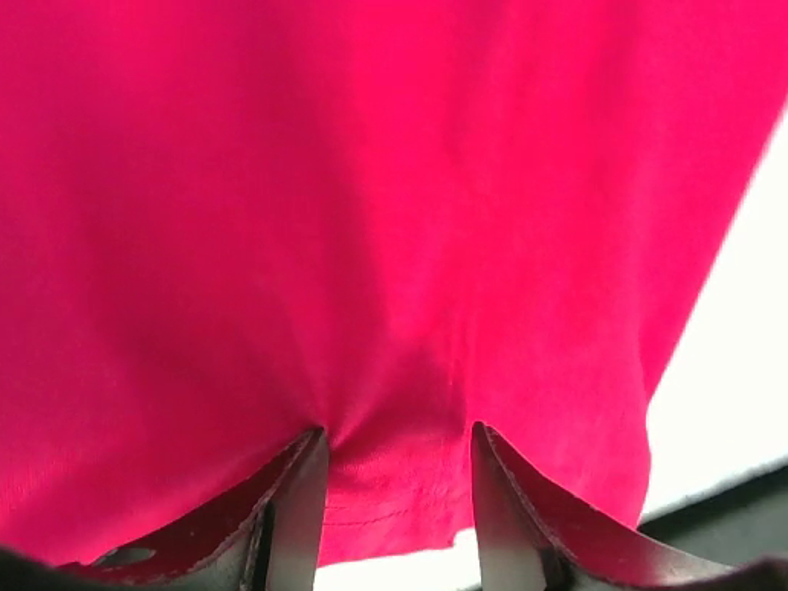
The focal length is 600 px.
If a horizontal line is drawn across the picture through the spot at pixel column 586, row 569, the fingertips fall above it.
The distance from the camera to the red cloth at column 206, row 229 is 11.3 cm.
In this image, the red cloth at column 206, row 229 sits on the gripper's left.
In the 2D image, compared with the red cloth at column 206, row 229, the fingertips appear lower.
